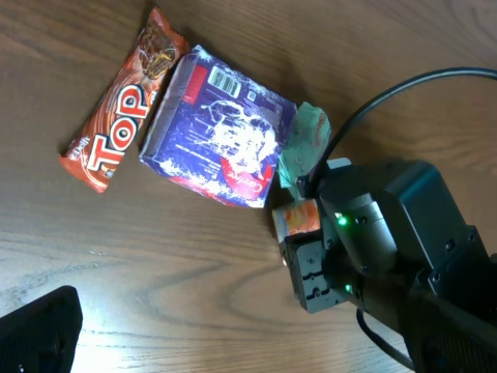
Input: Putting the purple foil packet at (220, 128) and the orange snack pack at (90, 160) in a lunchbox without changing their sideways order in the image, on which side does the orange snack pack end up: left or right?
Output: left
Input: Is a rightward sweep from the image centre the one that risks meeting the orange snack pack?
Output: no
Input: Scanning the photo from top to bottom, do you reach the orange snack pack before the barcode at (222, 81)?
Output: no
